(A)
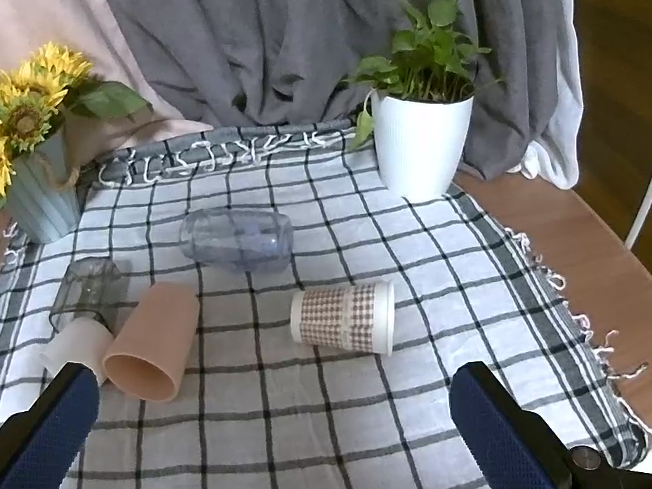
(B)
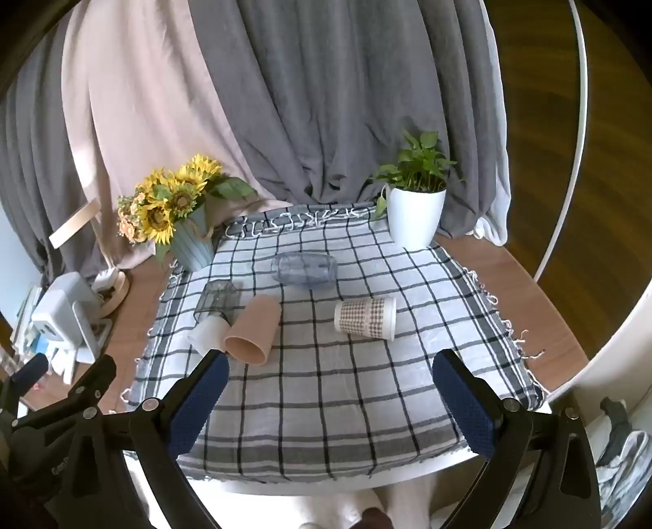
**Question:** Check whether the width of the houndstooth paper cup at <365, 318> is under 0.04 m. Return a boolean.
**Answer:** False

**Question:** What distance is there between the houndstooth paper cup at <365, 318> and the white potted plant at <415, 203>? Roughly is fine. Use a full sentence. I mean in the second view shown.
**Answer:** The distance separating the houndstooth paper cup at <365, 318> and the white potted plant at <415, 203> is roughly 0.27 m.

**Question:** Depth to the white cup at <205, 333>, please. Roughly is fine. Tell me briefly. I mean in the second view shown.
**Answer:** The depth of the white cup at <205, 333> is 0.36 m.

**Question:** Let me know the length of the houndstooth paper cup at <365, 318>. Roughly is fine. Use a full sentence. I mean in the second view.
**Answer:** At full length, the houndstooth paper cup at <365, 318> measures close to 0.10 m.

